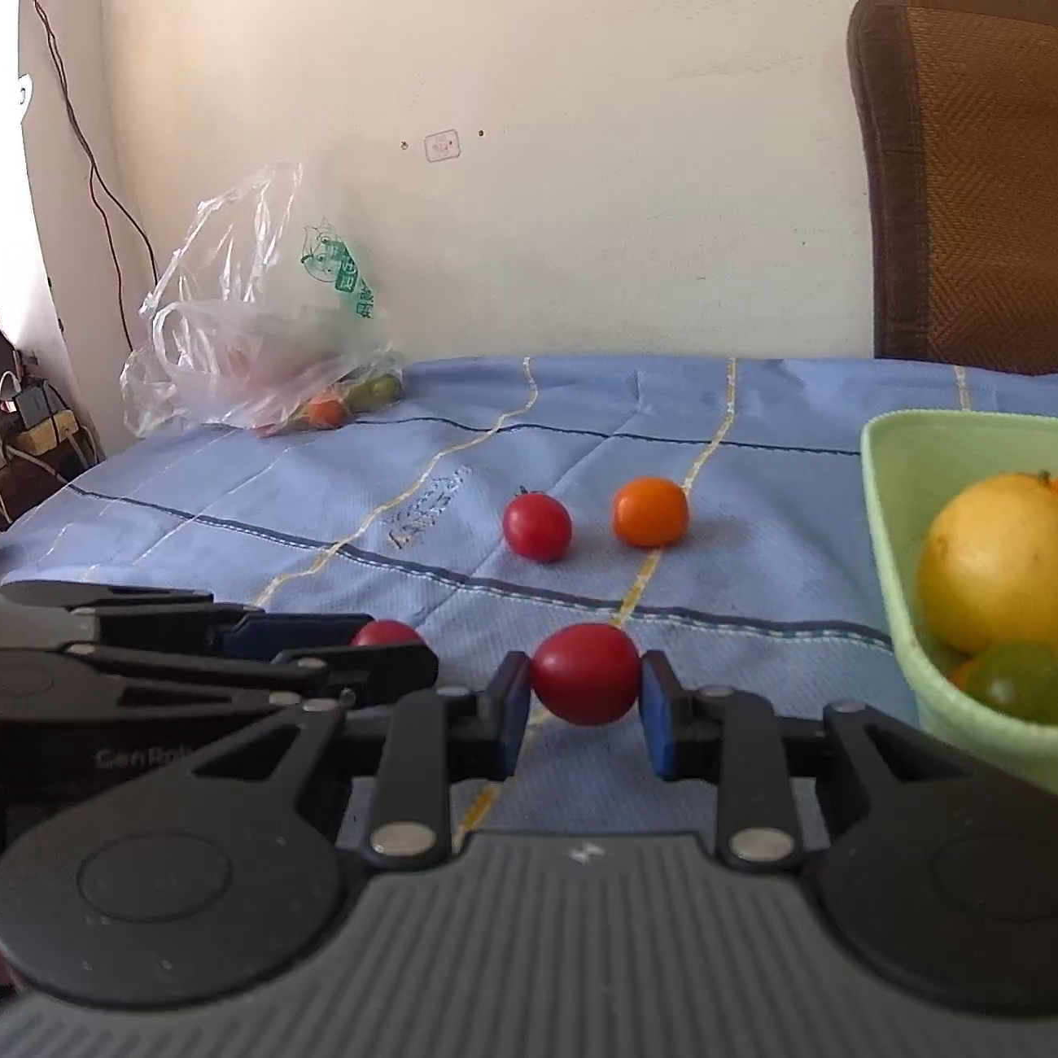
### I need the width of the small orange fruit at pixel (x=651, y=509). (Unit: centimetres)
About 3.2 centimetres

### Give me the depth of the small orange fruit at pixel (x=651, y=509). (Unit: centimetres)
About 25.1 centimetres

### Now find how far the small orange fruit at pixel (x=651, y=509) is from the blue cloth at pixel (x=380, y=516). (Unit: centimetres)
About 15.5 centimetres

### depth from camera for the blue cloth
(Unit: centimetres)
About 32.1 centimetres

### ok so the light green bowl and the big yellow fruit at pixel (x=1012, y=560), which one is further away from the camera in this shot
The light green bowl

